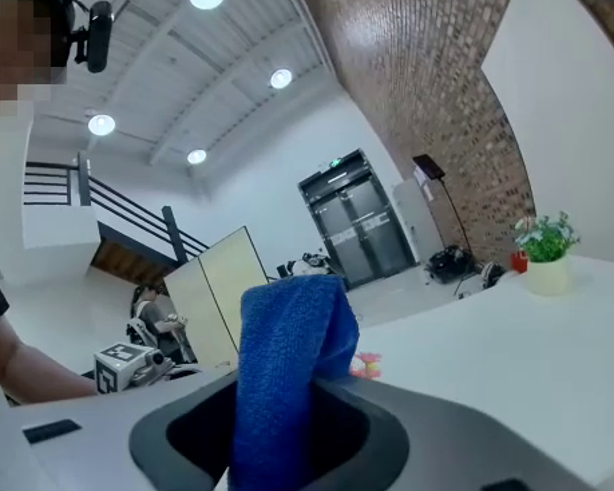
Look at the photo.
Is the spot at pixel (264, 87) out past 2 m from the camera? Yes
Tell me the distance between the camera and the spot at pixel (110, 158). The spot at pixel (110, 158) sits about 3.53 m away.
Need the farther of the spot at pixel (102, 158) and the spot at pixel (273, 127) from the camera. The spot at pixel (273, 127).
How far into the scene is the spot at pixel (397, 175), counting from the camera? 4.83 m from the camera.
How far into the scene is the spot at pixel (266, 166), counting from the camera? Around 5.62 m.
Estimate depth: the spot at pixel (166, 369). Somewhere near 0.22 m.
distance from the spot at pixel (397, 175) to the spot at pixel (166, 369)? About 5.55 m apart.
